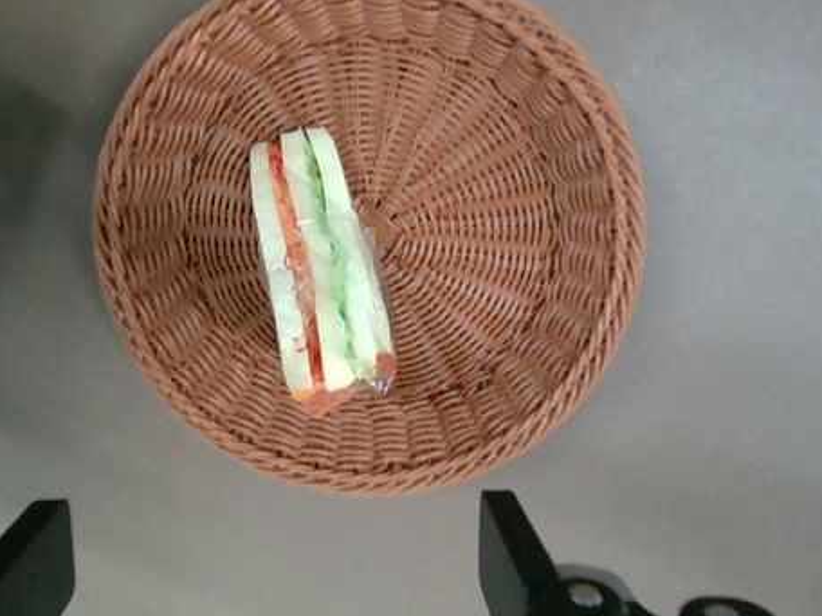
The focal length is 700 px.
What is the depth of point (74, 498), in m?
0.48
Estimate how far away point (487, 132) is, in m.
0.39
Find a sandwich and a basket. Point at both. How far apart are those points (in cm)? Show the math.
Sandwich: at (334, 341), depth ≈ 32.0 cm
Basket: at (478, 130), depth ≈ 39.2 cm
Difference across the image ≈ 13.4 cm
Depth difference = 39.2 - 32.0 = 7.2 cm
Distance = √(difference across the image² + depth difference²) = √(13.4² + 7.2²) = 15.2 cm
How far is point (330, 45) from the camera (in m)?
0.39
